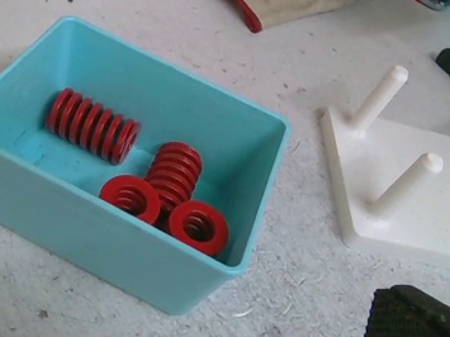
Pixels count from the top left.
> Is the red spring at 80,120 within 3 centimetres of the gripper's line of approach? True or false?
False.
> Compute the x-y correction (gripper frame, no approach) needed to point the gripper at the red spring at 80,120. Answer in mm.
Left by 52 millimetres; down by 45 millimetres.
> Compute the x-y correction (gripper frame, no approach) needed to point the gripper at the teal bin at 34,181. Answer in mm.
Left by 58 millimetres; down by 38 millimetres.
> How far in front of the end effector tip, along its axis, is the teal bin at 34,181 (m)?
Roughly 0.115 metres.
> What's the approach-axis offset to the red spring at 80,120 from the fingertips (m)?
Roughly 0.199 metres.
